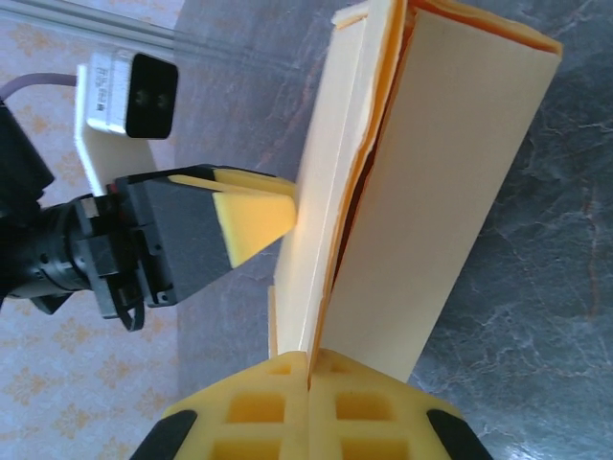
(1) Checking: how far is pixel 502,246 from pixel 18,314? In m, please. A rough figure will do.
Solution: Approx. 0.70m.
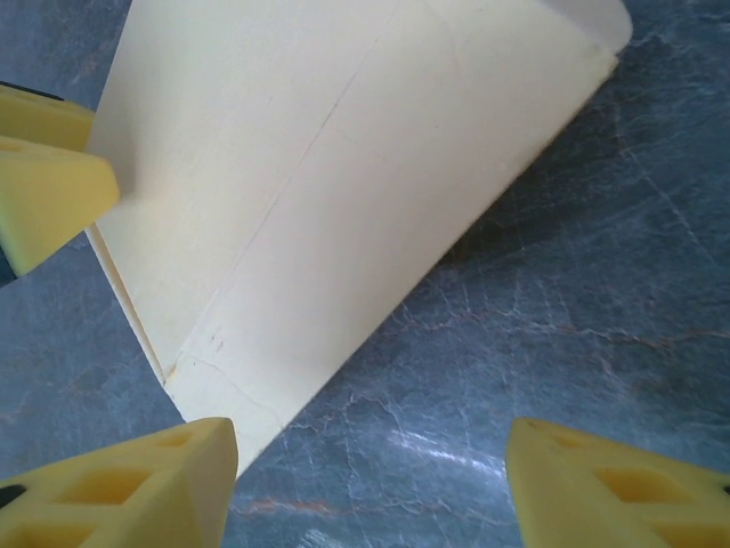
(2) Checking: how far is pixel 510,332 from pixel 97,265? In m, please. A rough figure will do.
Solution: Approx. 0.25m.
